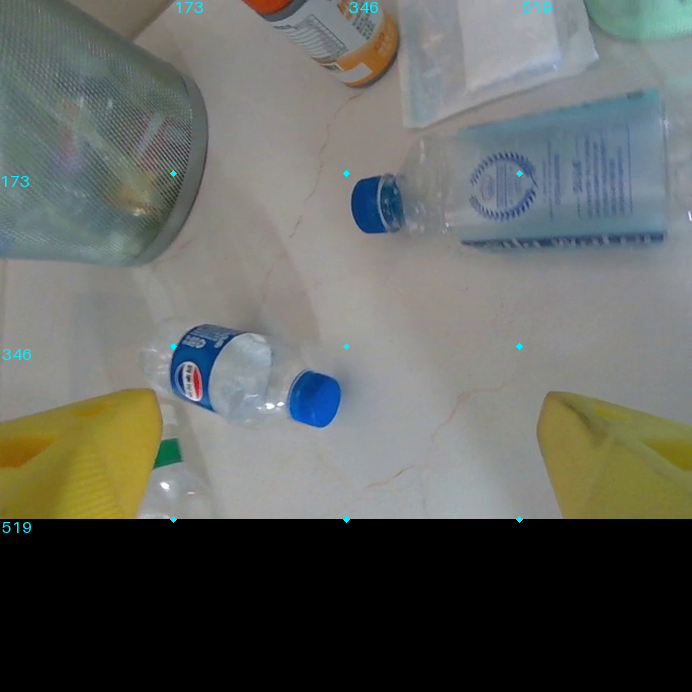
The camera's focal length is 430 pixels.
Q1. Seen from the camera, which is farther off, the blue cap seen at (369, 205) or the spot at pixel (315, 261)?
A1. the spot at pixel (315, 261)

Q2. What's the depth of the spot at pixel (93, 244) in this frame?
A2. ~36.8 cm

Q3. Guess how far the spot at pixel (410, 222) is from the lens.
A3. ~20.5 cm

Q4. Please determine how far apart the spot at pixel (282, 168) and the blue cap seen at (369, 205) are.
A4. ~12.8 cm

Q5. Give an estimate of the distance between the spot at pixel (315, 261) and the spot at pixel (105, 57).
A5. ~22.5 cm

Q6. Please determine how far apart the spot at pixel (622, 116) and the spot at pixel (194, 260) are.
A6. ~33.4 cm

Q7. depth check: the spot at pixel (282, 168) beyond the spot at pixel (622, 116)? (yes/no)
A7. yes

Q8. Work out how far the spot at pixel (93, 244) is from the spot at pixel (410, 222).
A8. ~29.9 cm

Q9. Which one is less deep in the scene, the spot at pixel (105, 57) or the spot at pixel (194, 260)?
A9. the spot at pixel (105, 57)

